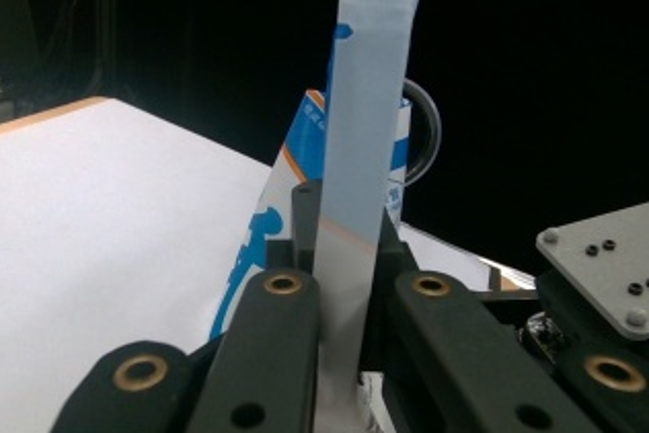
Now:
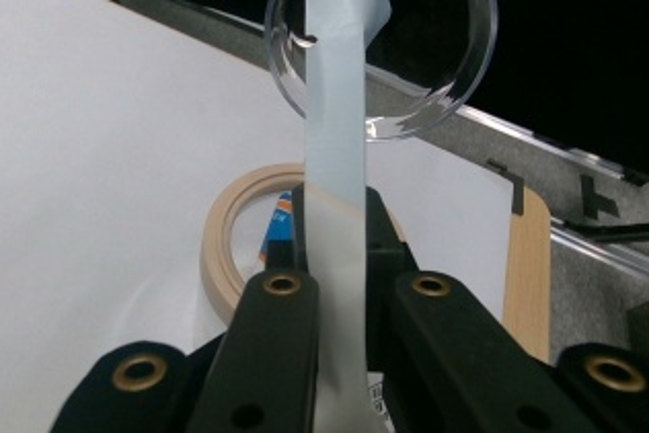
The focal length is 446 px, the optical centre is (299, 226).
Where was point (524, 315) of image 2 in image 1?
hidden
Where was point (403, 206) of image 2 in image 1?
hidden
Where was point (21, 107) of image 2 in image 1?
[149, 188]
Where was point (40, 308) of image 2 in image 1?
[158, 296]
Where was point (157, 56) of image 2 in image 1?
[234, 168]
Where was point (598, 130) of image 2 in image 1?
hidden
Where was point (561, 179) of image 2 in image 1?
hidden
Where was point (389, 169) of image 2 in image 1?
hidden
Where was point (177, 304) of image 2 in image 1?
hidden
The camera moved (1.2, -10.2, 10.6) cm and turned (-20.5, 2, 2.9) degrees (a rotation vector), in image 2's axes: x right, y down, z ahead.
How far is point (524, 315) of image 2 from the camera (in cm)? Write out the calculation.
Match in image 1: hidden, so can't triangulate
Estimated depth ~ 31.0 cm
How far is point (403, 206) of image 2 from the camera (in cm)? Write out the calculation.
Match in image 1: hidden, so can't triangulate
Estimated depth ~ 31.9 cm
